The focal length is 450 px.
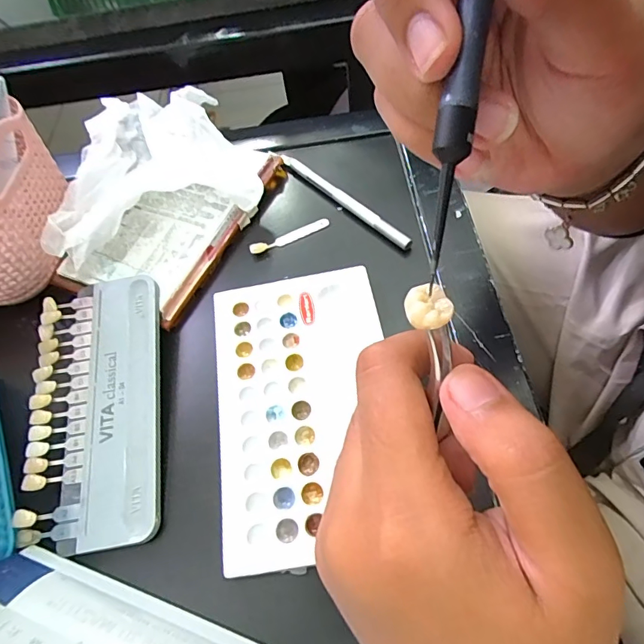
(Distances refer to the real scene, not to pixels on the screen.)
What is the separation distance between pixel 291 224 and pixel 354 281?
0.07 metres

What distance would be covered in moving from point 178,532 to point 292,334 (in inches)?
4.50

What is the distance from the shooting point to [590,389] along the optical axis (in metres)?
0.36

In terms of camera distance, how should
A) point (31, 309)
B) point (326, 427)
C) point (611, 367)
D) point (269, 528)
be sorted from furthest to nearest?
1. point (611, 367)
2. point (31, 309)
3. point (326, 427)
4. point (269, 528)

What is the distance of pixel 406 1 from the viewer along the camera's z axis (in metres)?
0.10

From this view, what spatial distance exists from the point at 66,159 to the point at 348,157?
23.1cm

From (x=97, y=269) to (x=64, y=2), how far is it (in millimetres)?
286

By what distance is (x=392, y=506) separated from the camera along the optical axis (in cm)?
10.1

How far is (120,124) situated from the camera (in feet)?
1.07

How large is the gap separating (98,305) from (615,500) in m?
0.39

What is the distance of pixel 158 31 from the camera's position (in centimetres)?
36.2

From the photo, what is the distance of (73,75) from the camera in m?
0.36

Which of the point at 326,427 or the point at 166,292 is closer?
the point at 326,427

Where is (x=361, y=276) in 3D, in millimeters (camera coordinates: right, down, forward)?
(24, -27, 268)

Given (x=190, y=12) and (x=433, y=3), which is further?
(x=190, y=12)

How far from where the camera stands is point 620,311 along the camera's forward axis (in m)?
0.34

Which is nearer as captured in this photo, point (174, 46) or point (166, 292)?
point (166, 292)

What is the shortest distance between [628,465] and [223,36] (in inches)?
17.73

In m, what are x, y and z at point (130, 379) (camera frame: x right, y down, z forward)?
(-0.104, 0.031, 0.244)

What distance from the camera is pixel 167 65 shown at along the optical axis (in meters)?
0.36

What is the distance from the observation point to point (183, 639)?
0.590 ft

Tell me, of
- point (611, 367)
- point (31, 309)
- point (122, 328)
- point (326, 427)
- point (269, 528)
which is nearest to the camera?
point (269, 528)

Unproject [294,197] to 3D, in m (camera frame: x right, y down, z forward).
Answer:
(-0.020, -0.088, 0.319)
